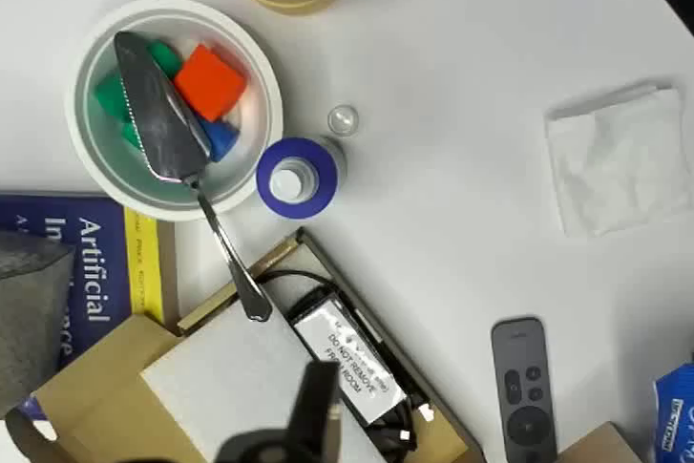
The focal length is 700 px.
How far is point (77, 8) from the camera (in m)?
0.532
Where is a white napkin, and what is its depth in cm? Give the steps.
Position in the image: (611, 133)
Opposite edges: (608, 95), (634, 225)
Size in the image = √((634 - 608)² + (225 - 95)²) = 133 px
Physical size ≈ 10.7 cm
Depth = focal length × physical size / size in the image = 700 × 10.7 / 133 = 56.3 cm
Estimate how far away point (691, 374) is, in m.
0.520
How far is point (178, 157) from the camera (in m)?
0.528
